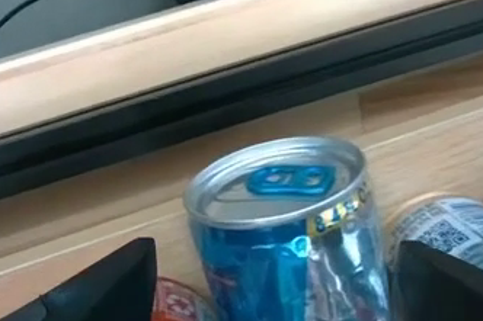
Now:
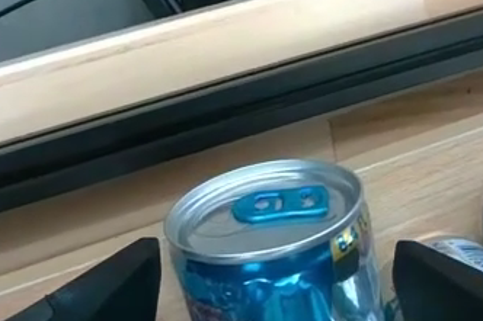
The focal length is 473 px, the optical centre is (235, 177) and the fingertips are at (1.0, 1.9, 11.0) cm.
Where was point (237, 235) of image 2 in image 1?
[250, 203]
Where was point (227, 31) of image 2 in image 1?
[245, 16]
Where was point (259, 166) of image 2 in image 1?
[278, 142]
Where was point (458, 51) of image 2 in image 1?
[482, 29]
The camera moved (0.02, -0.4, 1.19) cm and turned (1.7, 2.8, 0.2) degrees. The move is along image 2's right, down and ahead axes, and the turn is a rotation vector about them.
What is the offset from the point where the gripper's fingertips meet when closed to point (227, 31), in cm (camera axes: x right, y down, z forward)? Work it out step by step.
In image 1: (245, 16)
Lens distortion: small
Without the rotation = (245, 16) rotated by (-1.7, -2.8, -0.2) degrees = (221, 31)
Disparity in x = 221 - 227 = -6 px, too small to triangulate
Depth by eye ≈ 16.9 cm
Right of the camera = (x - centre x) × depth / focal length = (227 - 235) × 16.9 / 473 = -0.3 cm
Down from the camera = (y - centre y) × depth / focal length = (31 - 177) × 16.9 / 473 = -5.2 cm
From the fingertips = (right, down, depth) - fingertips = (-0.3, -5.2, 16.9) - (1.0, 1.9, 11.0) = (-1.3, -7.1, 5.9) cm
Would closing now pinch that exact spot? no
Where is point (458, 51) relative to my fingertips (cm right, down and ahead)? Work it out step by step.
In image 1: (482, 29)
Lens distortion: small
Without the rotation = (482, 29) rotated by (-1.7, -2.8, -0.2) degrees = (451, 47)
Disparity in x = 451 - 458 = -7 px, too small to triangulate
Depth by eye ≈ 17.2 cm
Right of the camera = (x - centre x) × depth / focal length = (458 - 235) × 17.2 / 473 = 8.1 cm
Down from the camera = (y - centre y) × depth / focal length = (51 - 177) × 17.2 / 473 = -4.6 cm
From the fingertips = (right, down, depth) - fingertips = (8.1, -4.6, 17.2) - (1.0, 1.9, 11.0) = (7.1, -6.5, 6.2) cm
Would closing now pinch that exact spot? no
